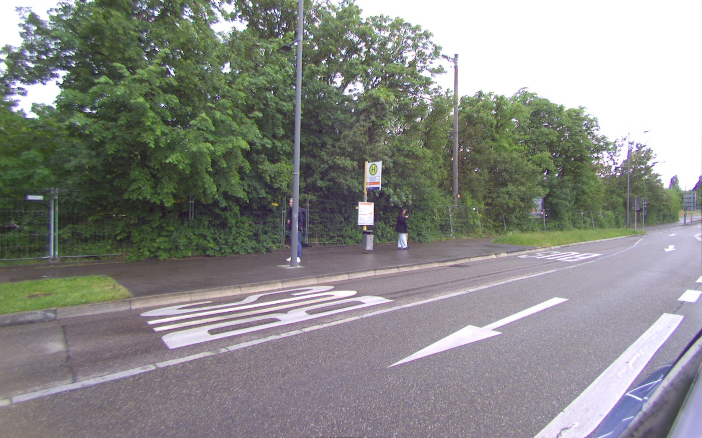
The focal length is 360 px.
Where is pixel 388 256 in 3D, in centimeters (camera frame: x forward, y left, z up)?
(1257, -144, -137)

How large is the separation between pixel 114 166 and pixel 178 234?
8.52 ft

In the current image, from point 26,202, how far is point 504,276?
13.4 m

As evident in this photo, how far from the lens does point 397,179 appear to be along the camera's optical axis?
17.8 m

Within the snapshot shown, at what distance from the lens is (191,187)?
1079cm

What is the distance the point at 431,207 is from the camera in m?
20.7

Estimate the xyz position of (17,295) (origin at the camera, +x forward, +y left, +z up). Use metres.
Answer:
(6.24, 5.66, -1.34)

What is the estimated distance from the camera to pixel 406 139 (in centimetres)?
1882

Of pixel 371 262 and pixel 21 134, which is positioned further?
pixel 21 134

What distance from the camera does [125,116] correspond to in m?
8.93

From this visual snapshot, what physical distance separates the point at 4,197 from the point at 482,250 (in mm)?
16583

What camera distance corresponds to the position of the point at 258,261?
11.0m

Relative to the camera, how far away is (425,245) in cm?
1651

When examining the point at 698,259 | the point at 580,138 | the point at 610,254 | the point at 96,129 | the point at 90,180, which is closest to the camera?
the point at 96,129

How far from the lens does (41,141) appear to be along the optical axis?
10.8 meters

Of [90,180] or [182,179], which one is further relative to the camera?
[182,179]

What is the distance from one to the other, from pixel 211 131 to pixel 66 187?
14.0 ft

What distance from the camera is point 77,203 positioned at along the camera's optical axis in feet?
33.5

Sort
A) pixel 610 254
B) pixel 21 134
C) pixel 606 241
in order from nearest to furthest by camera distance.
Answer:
pixel 21 134
pixel 610 254
pixel 606 241

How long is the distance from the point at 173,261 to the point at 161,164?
118 inches

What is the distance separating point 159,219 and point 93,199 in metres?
1.86

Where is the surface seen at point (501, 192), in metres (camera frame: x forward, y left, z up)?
(26.33, -11.22, 1.58)

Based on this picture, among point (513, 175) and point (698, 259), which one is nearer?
point (698, 259)
